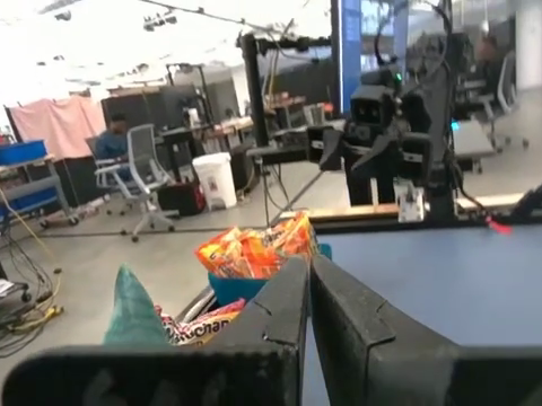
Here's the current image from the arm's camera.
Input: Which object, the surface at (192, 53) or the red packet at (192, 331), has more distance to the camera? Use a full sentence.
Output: Depth comparison of the surface at (192, 53) and the red packet at (192, 331): the farther is the surface at (192, 53).
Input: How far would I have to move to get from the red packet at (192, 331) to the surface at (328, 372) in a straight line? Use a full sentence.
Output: distance from the red packet at (192, 331) to the surface at (328, 372) is roughly 30.6 centimetres
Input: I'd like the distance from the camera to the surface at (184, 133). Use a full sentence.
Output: The range from the camera to the surface at (184, 133) is 433.4 centimetres.
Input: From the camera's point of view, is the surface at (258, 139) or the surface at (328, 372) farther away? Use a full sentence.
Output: Comparing the surface at (328, 372) with the surface at (258, 139), the object at greater depth is the surface at (258, 139).
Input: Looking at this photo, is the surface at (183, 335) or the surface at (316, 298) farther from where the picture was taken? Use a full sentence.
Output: From the camera's viewpoint, the farther of the surface at (183, 335) and the surface at (316, 298) is the surface at (183, 335).
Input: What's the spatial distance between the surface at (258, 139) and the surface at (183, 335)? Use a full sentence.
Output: distance from the surface at (258, 139) to the surface at (183, 335) is roughly 105.4 centimetres
